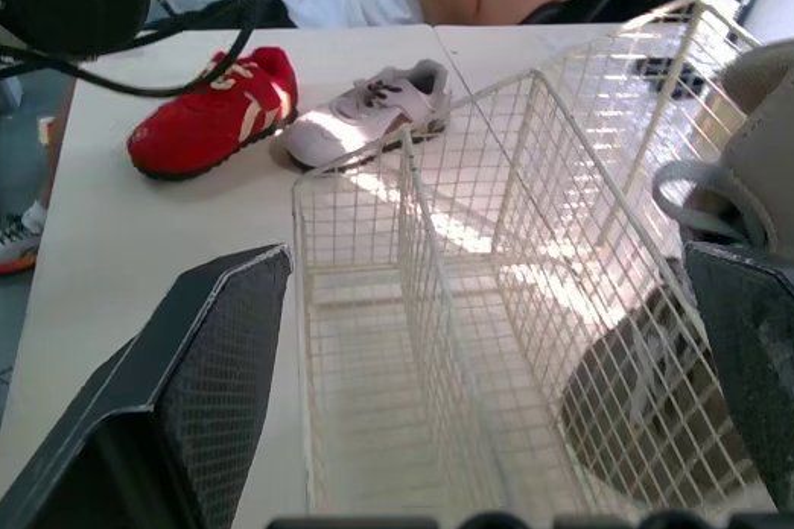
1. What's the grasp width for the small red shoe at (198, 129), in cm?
That'd be about 5.7cm.
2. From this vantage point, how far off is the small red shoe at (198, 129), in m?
0.477m or so.
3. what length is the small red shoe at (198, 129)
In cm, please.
Approximately 15.5cm.
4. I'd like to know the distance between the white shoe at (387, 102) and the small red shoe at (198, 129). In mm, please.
Best guess: 156mm.
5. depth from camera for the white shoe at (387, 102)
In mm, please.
Roughly 510mm from the viewpoint.
